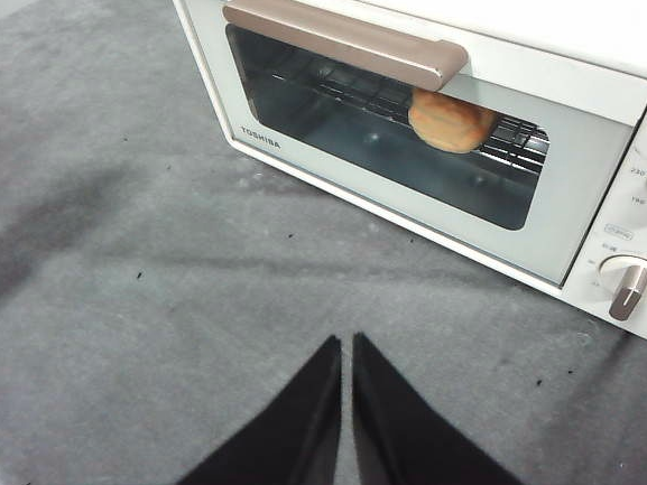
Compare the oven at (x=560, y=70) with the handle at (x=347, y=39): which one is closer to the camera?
the oven
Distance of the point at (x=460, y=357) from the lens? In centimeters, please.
33.8 centimeters
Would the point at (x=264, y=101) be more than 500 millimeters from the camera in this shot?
no
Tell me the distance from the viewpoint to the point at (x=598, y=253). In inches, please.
10.7 inches
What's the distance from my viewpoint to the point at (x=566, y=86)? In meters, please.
0.212 meters
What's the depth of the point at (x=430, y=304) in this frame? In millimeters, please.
364 millimeters
